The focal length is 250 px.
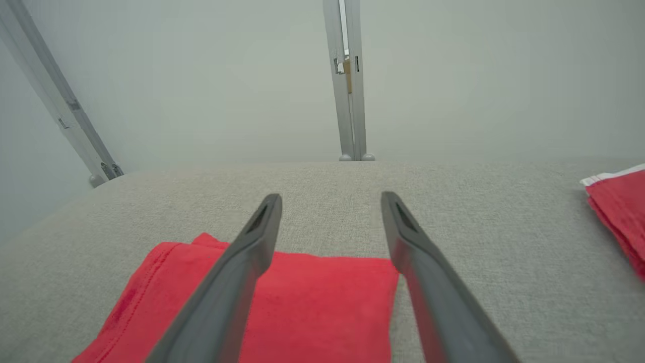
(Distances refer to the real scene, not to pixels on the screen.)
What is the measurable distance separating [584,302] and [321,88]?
2.060 feet

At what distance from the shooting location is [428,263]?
0.232ft

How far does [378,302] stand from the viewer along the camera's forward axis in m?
0.177

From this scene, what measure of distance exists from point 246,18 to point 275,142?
1.104 feet

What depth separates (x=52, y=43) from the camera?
793 mm

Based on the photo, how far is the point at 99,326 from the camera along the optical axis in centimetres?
21.9

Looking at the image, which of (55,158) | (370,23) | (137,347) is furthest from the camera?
(55,158)

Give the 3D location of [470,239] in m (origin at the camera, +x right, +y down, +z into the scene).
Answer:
(0.146, 0.059, 0.239)

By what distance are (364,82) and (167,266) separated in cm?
58.3

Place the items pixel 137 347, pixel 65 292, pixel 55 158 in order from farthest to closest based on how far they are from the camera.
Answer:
pixel 55 158 → pixel 65 292 → pixel 137 347

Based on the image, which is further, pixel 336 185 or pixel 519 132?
pixel 519 132

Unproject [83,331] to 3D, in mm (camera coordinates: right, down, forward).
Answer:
(-219, 142, 218)

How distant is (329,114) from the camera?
69.9 cm

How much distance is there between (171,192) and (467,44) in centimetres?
67.1

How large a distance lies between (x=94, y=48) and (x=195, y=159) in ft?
1.510

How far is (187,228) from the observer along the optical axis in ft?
1.053

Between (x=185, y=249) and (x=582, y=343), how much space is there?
31.3cm

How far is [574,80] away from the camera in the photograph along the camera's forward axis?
1.692 ft

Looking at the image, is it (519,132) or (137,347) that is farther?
(519,132)

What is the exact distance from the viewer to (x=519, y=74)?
0.539 metres

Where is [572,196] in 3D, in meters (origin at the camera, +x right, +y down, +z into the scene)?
(0.289, 0.021, 0.272)

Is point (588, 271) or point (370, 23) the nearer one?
point (588, 271)

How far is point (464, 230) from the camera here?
250mm
